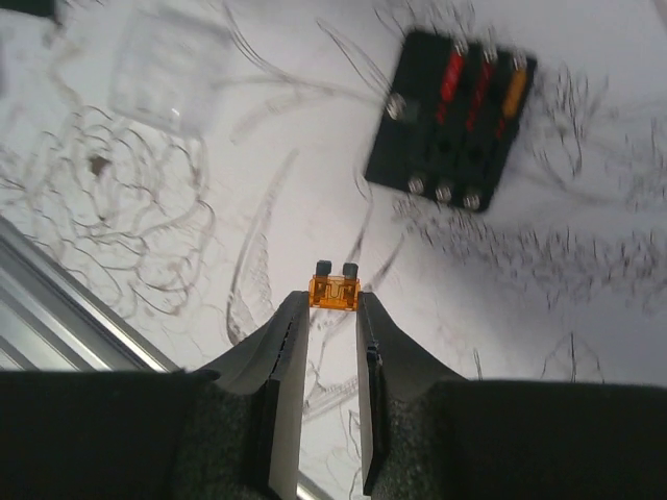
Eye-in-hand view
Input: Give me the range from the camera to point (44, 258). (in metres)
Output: Depth: 0.272 m.
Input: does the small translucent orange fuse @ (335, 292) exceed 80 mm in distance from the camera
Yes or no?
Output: yes
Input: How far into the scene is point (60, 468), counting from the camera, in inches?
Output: It's roughly 1.2 in from the lens.
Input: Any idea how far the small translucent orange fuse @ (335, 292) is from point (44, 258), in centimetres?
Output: I'd say 23.3 cm.
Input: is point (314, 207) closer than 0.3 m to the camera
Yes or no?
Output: yes
